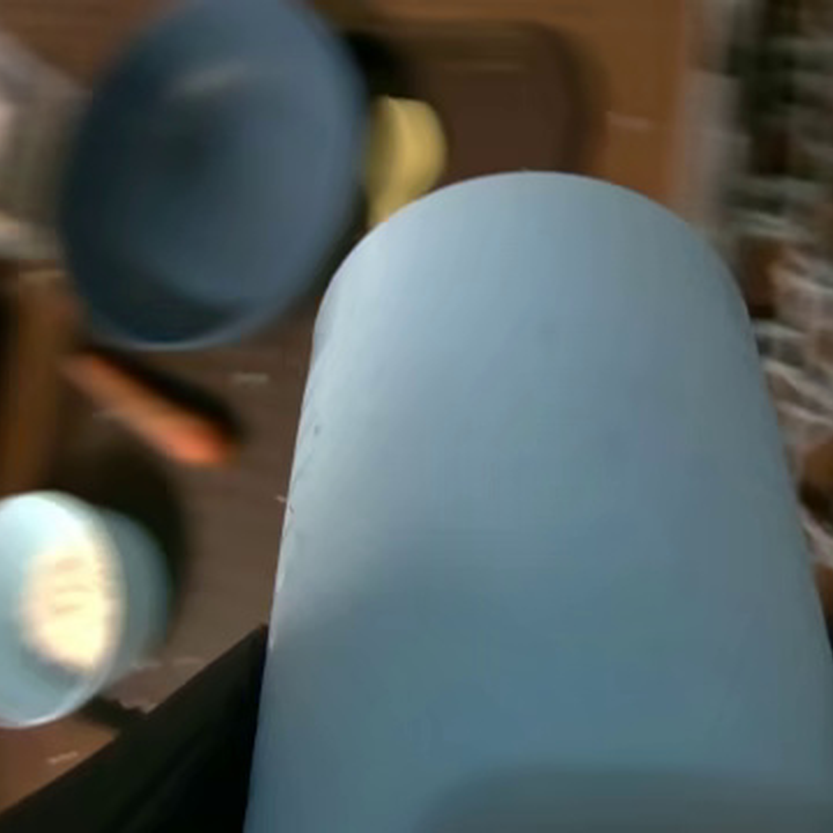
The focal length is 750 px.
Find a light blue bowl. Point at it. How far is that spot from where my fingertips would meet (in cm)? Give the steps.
Where the fingertips would meet: pixel (527, 688), depth: about 9.5 cm
Light blue bowl: pixel (19, 693), depth: about 40.7 cm
Forward = object depth - fingertip depth = 40.7 - 9.5 = 31.2 cm
Right of the fingertips: about -27.9 cm
Down from the fingertips: about 11.9 cm
Total distance = sqrt(forward^2 + right^2 + down^2) = sqrt(31.2^2 + (-27.9)^2 + 11.9^2) = 43.5 cm
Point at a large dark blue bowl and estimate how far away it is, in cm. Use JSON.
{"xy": [216, 158], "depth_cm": 44.9}
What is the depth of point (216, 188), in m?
0.45
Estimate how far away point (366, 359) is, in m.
0.09
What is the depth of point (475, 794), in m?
0.06
